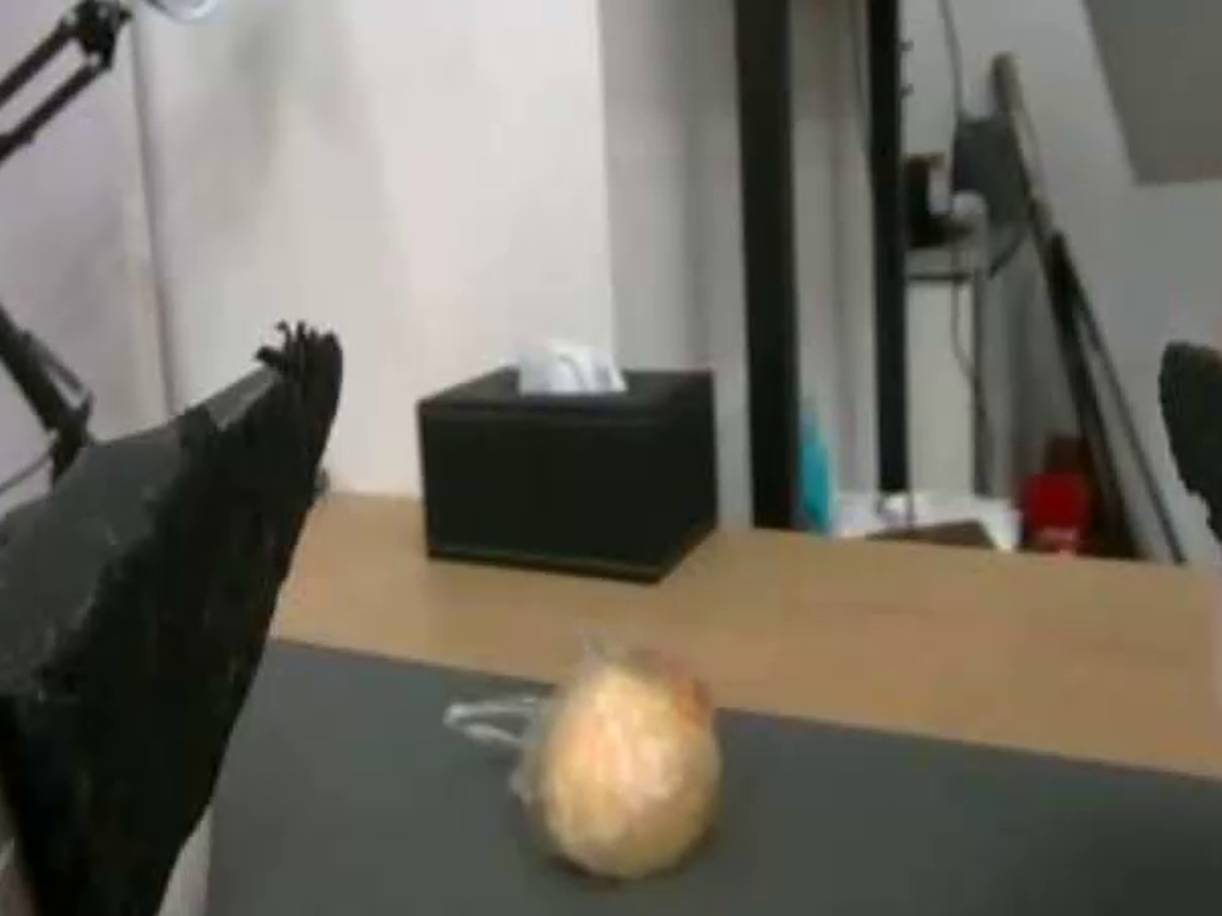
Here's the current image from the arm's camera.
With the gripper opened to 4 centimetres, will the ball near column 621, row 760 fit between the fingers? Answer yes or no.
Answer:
No.
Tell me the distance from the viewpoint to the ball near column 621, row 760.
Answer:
40.1 centimetres.
